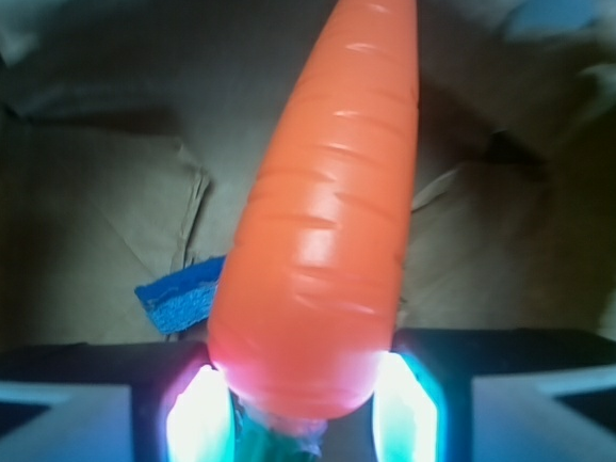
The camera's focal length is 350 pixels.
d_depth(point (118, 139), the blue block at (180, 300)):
1.2 in
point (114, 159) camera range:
6.6 in
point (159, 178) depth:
6.6 in
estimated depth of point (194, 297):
5.4 in
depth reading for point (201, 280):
5.5 in
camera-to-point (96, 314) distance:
6.3 in
